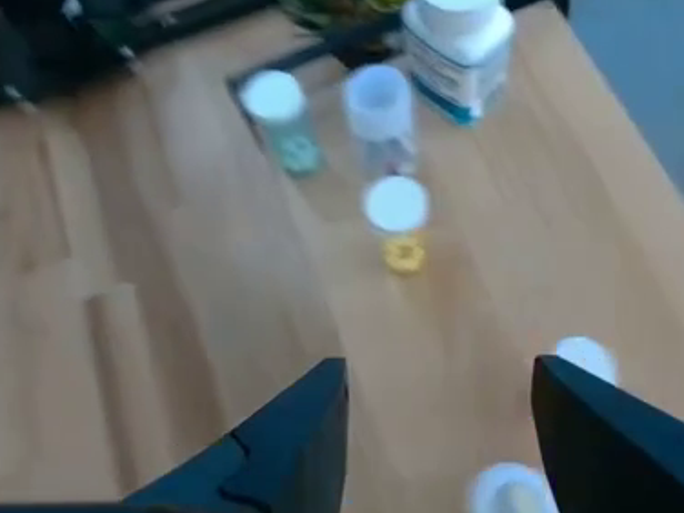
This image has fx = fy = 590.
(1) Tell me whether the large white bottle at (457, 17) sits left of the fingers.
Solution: nope
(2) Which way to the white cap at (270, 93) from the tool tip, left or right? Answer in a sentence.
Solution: To grasp the white cap at (270, 93), the jaws have to slide left.
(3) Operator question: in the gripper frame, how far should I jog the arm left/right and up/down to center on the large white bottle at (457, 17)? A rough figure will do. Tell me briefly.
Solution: You'd move 2 cm right and 7 cm up.
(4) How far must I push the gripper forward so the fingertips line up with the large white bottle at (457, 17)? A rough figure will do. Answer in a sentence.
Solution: The forward offset of the large white bottle at (457, 17) from the gripper's fingertips along the gripper's axis is 19 cm.
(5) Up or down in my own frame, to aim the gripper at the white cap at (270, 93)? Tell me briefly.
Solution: Move the gripper up.
